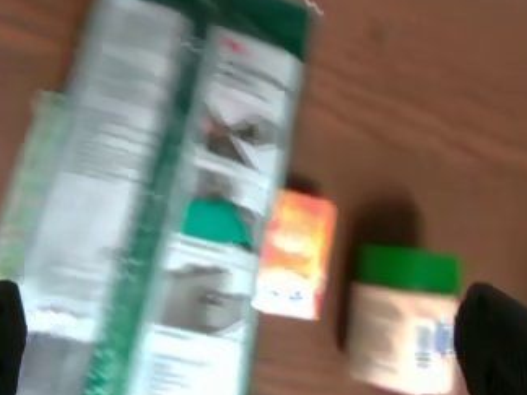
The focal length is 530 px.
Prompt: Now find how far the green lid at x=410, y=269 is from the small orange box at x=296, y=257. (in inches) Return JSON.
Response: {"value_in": 2.7}

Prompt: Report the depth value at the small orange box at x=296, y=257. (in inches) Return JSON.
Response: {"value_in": 12.9}

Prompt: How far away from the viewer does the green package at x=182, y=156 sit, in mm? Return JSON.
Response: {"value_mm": 301}

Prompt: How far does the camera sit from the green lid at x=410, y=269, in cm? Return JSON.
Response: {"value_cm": 31.9}

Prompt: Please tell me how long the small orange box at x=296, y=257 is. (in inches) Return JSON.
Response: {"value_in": 2.9}

